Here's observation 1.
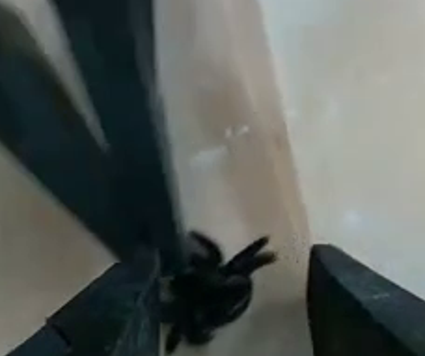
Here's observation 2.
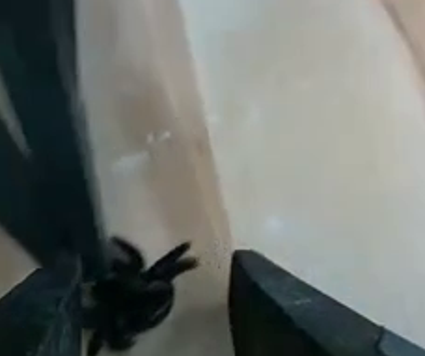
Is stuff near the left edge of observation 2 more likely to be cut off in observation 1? no
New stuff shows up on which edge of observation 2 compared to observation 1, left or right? right
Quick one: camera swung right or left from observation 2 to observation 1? left
